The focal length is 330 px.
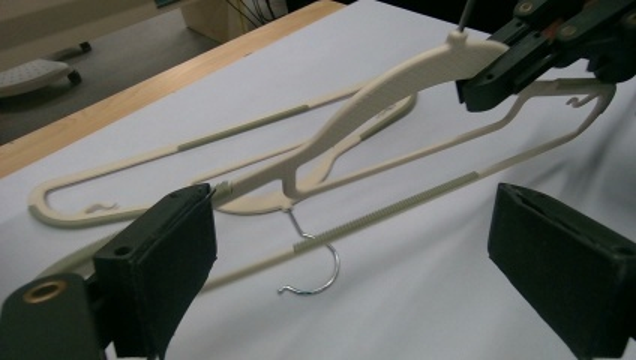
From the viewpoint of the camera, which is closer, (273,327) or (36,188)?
(273,327)

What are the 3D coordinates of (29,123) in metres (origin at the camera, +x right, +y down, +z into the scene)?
(-1.235, -0.241, 1.378)

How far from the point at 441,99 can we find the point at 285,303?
28.7cm

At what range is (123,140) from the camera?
353 millimetres

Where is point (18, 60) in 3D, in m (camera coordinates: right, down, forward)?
(-1.001, -0.399, 1.081)

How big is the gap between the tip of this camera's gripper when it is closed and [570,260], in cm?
6.4

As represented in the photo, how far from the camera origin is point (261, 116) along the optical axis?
0.365 meters

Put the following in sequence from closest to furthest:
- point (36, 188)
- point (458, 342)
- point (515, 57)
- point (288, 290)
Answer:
point (515, 57)
point (458, 342)
point (288, 290)
point (36, 188)

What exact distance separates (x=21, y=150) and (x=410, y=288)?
1.476ft

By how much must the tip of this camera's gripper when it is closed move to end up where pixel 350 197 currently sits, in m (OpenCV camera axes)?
(0.019, 0.008, 0.176)

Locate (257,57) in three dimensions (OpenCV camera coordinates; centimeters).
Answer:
(-8.7, -17.4, 46.1)

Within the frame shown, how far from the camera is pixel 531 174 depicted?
297 mm

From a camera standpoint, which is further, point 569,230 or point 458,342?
point 458,342

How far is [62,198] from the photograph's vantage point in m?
0.300

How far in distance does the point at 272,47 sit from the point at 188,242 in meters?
0.452

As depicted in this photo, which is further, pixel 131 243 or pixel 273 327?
pixel 273 327

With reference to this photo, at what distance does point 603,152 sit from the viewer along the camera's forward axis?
312 millimetres

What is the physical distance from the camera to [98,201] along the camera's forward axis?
29.6 centimetres

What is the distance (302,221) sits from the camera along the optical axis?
0.903 ft

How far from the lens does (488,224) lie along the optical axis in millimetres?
265

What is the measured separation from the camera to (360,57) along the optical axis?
17.69 inches

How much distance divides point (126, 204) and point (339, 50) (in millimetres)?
340

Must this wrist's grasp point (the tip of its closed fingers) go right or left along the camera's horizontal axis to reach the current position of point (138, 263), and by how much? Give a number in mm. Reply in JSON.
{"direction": "left", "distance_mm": 44}

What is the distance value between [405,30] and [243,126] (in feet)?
1.021

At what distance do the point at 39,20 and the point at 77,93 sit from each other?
513 mm

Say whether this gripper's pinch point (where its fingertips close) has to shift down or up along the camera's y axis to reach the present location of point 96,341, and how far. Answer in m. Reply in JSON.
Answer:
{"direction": "down", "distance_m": 0.017}

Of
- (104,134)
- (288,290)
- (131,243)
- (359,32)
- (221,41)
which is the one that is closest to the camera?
(131,243)
